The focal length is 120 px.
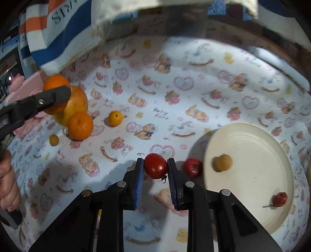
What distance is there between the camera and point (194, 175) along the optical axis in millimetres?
130

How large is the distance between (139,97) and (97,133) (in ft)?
0.393

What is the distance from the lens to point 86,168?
15.2 cm

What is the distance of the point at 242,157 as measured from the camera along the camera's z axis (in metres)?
0.149

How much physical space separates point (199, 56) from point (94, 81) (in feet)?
0.845

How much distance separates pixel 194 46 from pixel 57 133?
31.7 cm

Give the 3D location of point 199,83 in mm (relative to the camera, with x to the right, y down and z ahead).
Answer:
(75, -81, 182)

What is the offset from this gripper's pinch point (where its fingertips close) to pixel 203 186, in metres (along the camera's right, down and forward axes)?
(0.061, 0.035, 0.003)

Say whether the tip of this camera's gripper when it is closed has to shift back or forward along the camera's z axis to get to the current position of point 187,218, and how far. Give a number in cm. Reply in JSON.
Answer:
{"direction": "back", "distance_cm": 2.3}

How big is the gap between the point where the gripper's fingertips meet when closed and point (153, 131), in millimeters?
82

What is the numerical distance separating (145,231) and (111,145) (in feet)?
0.453

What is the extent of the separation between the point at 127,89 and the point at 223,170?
9.62 inches

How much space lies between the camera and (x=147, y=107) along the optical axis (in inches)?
9.81

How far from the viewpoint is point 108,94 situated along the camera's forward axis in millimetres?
278

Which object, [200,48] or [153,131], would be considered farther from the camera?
[153,131]

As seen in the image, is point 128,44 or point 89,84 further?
point 89,84

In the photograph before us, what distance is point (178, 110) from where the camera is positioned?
0.772 ft

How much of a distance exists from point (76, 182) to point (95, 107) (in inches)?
7.25

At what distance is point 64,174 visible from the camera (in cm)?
14.0

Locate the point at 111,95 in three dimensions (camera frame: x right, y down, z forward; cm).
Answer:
(-11.2, -8.8, 27.6)

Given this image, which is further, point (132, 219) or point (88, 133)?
point (88, 133)

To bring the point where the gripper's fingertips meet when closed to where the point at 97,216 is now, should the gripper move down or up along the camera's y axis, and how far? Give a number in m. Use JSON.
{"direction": "down", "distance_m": 0.021}

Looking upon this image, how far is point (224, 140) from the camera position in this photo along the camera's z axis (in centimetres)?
16.5

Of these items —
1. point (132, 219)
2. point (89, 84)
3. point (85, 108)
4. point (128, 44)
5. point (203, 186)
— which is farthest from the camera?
point (89, 84)

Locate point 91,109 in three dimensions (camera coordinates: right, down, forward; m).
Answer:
(-0.152, -0.051, 0.255)

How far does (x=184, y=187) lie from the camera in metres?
0.077

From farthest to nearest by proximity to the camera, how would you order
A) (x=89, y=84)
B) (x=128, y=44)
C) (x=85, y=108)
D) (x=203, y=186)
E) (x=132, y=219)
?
1. (x=89, y=84)
2. (x=85, y=108)
3. (x=128, y=44)
4. (x=203, y=186)
5. (x=132, y=219)
